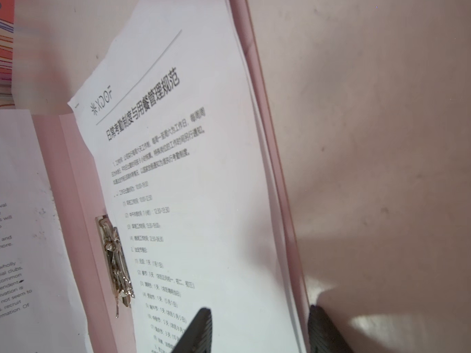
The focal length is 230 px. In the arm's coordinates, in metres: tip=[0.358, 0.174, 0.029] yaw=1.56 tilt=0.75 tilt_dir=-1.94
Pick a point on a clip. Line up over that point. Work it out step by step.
Clip: at (114, 261)
Where the gripper would land: (278, 298)
Gap right in the picture ≈ -0.186 m
Gap up in the picture ≈ -0.045 m (measured in the arm's xy plane; from this camera angle, the point appears above the landing spot)
Picture right, in the arm's axes = (cos(yaw), sin(yaw)) = (cos(1.56), sin(1.56)) = (0.011, 1.000)
Picture up, in the arm's axes = (-sin(yaw), cos(yaw)) = (-1.000, 0.011)
Move = gap right × picture right + gap up × picture up = -0.186 × (0.011, 1.000) + (-0.045) × (-1.000, 0.011) = (0.043, -0.186) m
Goal = tip + move = (0.358, 0.174) + (0.043, -0.186) = (0.401, -0.012) m
Length of the move = √(0.043² + (-0.186)²) = 0.191 m
Lined up before the move (within 0.02 m)? 0.191 ≥ 0.02, so no
